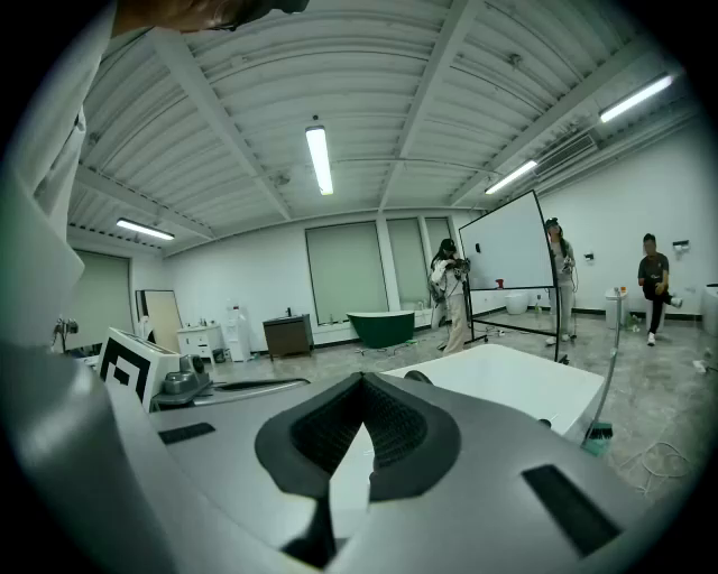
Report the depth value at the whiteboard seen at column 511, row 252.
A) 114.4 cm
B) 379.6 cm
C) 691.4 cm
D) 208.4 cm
D) 208.4 cm
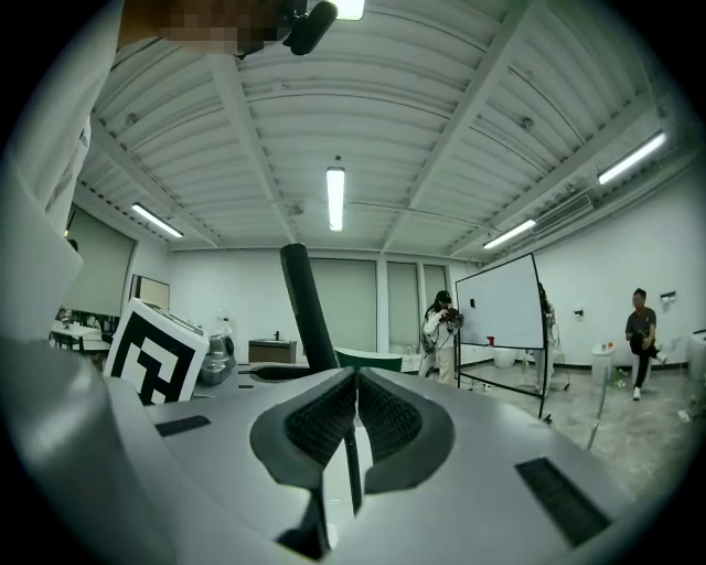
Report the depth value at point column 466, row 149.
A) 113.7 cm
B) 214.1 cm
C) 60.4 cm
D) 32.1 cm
B) 214.1 cm
